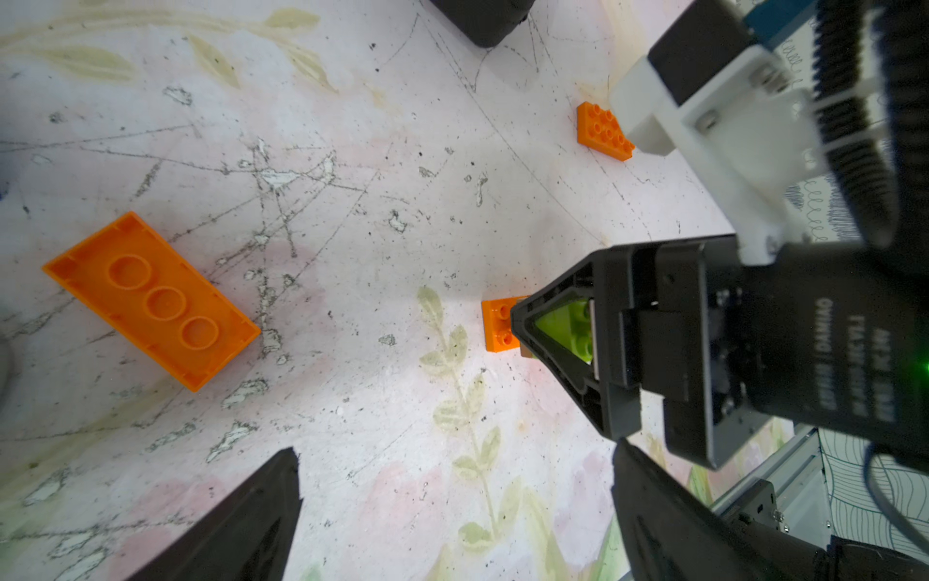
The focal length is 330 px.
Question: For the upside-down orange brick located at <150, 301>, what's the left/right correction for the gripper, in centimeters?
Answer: Left 12.0cm.

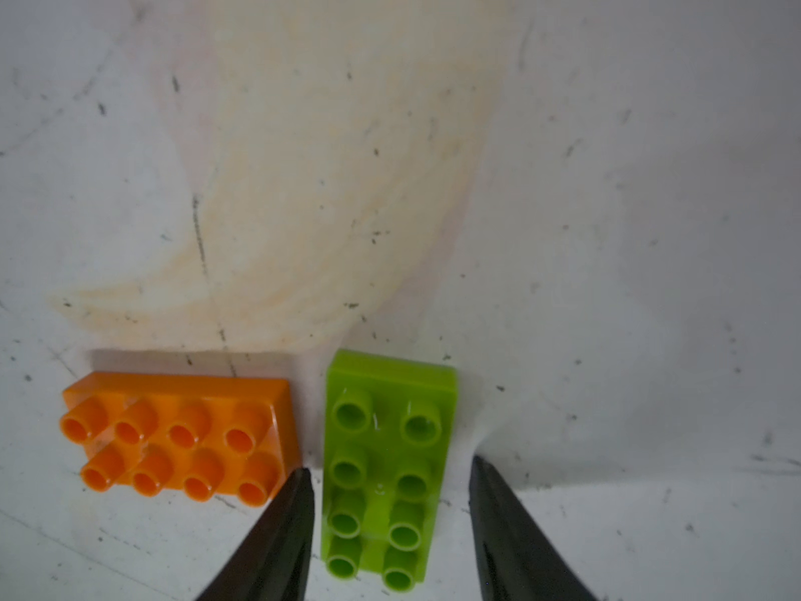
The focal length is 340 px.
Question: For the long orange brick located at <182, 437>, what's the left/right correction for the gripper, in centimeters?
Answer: Left 5.5cm.

